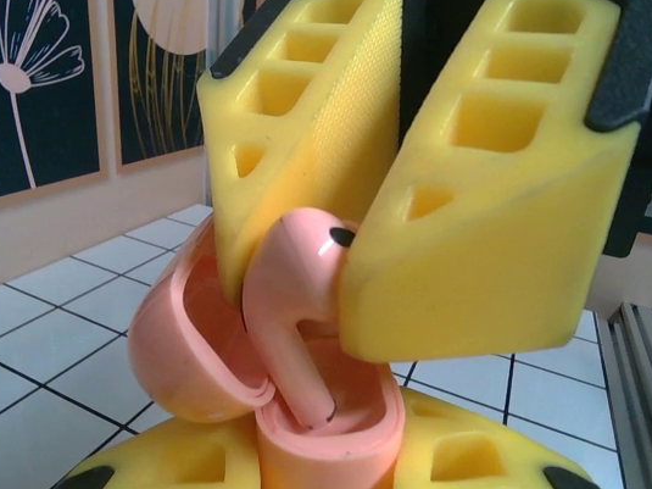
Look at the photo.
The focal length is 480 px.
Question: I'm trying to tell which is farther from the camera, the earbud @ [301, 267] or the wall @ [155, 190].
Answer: The more distant is the wall.

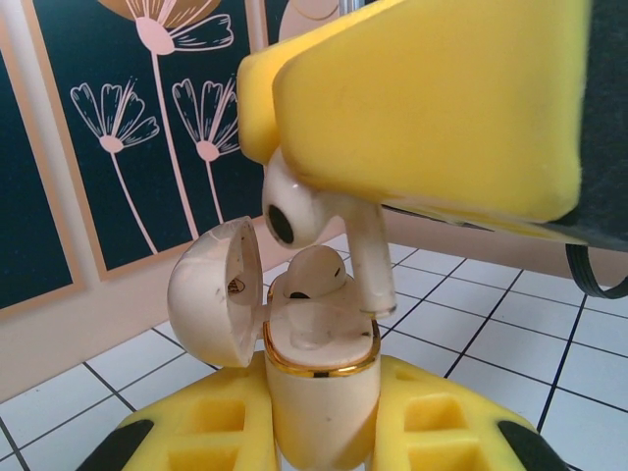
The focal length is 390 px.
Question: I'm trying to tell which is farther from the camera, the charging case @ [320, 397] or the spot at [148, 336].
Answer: The more distant is the spot at [148, 336].

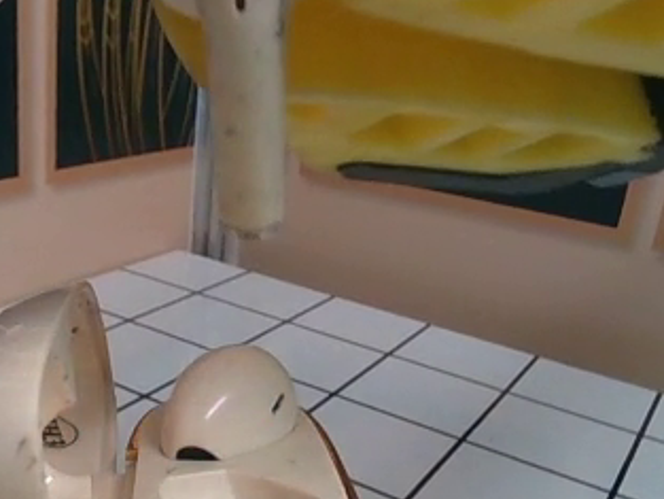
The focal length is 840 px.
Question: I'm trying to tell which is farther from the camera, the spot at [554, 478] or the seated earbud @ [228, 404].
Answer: The more distant is the spot at [554, 478].

